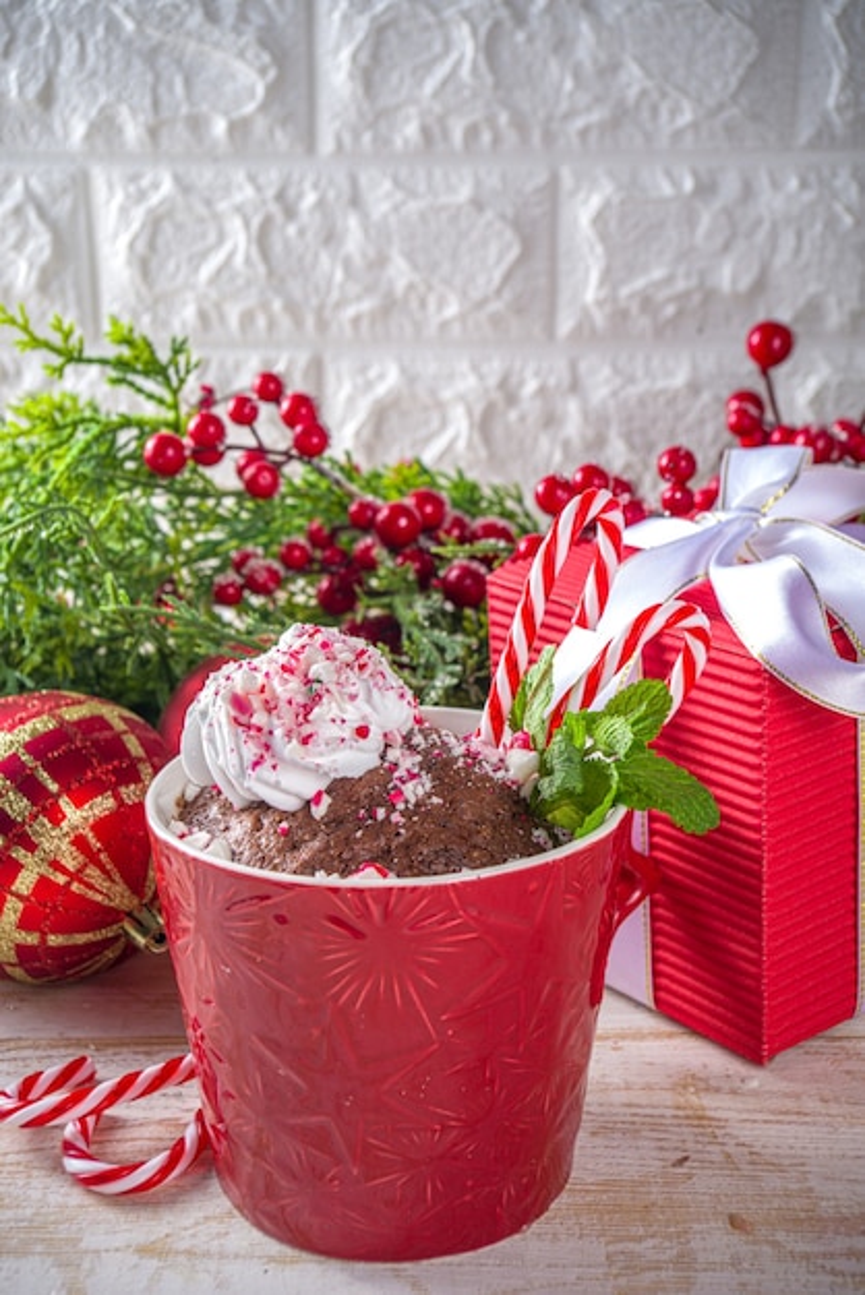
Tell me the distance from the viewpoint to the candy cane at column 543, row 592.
roughly 54.5 cm
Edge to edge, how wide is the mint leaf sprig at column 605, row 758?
roughly 5.2 cm
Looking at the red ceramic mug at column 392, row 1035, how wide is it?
roughly 11.7 cm
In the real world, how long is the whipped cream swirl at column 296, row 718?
roughly 5.1 cm
